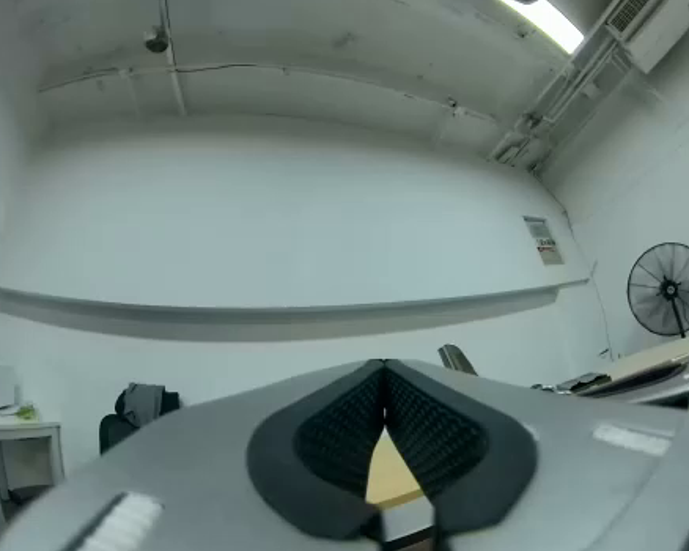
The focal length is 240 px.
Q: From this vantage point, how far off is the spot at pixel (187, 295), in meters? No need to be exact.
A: 1.16 m
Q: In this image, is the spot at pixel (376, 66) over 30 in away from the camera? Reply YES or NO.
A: YES
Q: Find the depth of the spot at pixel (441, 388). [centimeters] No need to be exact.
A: 8 cm
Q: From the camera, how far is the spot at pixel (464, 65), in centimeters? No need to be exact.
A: 145 cm
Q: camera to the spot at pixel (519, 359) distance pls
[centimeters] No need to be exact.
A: 149 cm
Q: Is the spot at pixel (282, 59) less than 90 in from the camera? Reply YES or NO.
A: YES
